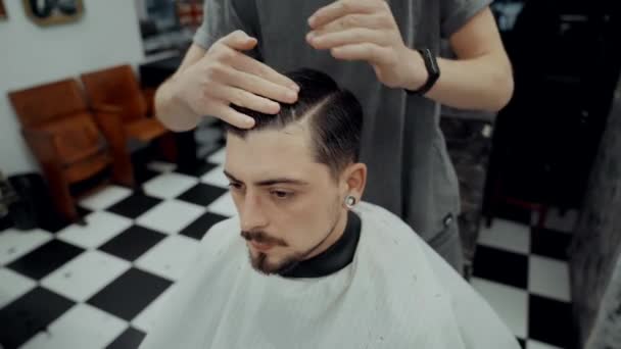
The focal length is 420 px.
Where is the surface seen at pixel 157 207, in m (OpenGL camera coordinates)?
(-1.20, -0.26, -3.33)

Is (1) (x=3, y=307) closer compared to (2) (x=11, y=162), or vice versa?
(1) (x=3, y=307)

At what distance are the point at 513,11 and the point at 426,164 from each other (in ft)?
9.17

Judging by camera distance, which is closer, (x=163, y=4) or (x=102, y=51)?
(x=102, y=51)

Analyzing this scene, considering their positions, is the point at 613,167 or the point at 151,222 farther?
the point at 151,222

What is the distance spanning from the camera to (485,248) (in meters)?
2.79

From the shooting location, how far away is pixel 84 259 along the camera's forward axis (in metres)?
2.70

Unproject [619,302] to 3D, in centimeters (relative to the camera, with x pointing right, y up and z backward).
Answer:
(74, -31, -102)

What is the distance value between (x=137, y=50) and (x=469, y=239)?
3.41 metres

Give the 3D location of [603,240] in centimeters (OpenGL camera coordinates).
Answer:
(135, -30, -195)

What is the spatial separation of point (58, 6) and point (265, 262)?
3362 mm

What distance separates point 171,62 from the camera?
400 cm

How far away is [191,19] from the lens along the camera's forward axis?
266 inches

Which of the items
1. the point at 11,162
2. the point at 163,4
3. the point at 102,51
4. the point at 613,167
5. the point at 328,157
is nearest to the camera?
the point at 328,157

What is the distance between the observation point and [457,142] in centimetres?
202

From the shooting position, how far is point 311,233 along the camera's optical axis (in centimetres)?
79

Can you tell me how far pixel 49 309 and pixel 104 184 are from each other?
1481mm

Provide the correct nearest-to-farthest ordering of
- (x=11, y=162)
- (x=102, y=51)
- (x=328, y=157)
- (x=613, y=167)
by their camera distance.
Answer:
(x=328, y=157), (x=613, y=167), (x=11, y=162), (x=102, y=51)

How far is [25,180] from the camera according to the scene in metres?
2.98

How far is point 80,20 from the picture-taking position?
3.44 meters

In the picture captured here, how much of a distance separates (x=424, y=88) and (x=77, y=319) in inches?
89.1

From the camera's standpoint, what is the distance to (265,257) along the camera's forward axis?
0.80 metres

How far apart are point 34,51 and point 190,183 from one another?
1512 millimetres
